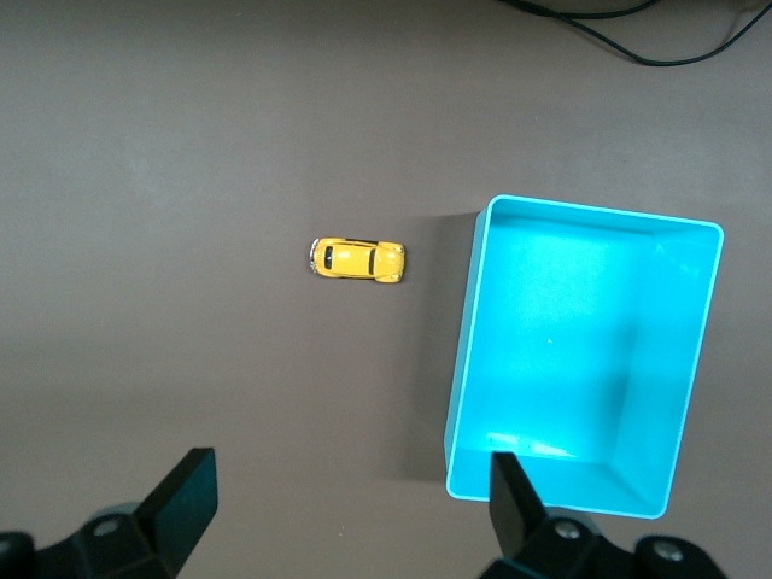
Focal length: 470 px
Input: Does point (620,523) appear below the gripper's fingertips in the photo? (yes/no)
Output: yes
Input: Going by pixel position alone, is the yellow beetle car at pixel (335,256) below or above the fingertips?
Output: above
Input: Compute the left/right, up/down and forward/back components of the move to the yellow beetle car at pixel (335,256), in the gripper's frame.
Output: 4.6 cm left, 5.6 cm up and 38.0 cm forward
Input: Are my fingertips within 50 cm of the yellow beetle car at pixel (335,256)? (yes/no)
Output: yes
